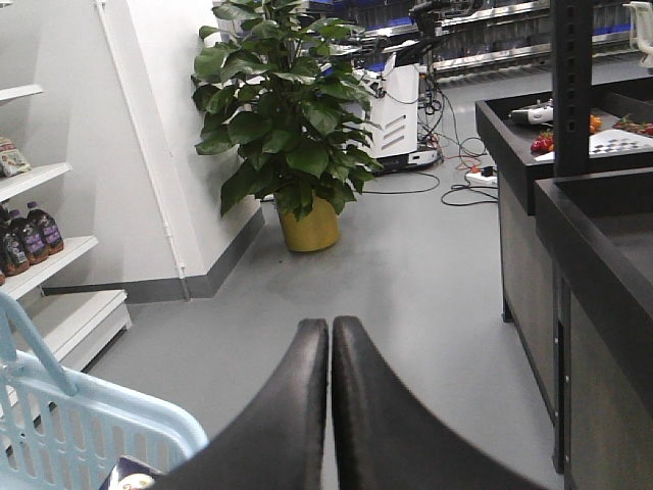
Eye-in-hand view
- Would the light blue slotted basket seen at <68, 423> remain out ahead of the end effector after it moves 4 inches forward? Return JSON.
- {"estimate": true}
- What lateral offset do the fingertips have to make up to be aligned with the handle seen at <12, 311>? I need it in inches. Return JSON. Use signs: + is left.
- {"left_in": 7.8}
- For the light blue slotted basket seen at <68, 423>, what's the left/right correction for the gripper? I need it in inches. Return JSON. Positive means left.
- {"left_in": 7.0}
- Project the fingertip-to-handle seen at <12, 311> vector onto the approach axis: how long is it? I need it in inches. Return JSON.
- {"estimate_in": 7.1}
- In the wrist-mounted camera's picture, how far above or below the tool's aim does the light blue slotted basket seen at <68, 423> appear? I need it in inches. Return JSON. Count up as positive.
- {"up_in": -7.1}
